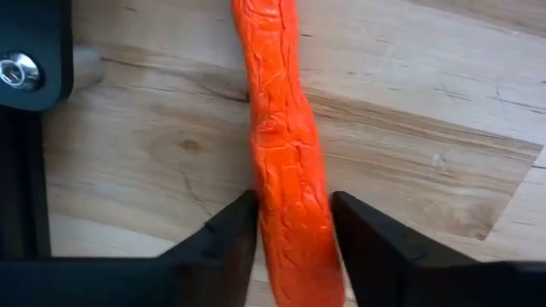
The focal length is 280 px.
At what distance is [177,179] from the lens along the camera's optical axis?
0.107 meters

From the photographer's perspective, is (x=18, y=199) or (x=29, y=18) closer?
(x=29, y=18)

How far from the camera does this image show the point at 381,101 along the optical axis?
0.093 meters

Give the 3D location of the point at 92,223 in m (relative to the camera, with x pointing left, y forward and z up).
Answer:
(0.078, 0.117, -0.029)

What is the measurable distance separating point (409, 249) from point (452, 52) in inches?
2.54

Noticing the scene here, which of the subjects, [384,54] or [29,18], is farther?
[384,54]

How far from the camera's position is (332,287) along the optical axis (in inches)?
3.43

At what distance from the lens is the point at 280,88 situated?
77 millimetres

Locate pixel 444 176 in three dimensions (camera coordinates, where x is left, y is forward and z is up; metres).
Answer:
(-0.063, 0.103, -0.008)

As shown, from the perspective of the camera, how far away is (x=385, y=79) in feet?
0.297

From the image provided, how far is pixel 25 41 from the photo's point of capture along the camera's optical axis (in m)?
0.066

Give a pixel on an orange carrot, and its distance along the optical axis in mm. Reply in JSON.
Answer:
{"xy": [277, 111], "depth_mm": 78}

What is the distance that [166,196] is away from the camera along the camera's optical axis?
11.1 centimetres

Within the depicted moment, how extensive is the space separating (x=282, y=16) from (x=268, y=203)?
0.172 feet

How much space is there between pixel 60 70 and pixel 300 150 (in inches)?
2.57

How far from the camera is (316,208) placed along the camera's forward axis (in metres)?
0.083

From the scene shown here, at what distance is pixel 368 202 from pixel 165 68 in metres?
0.089
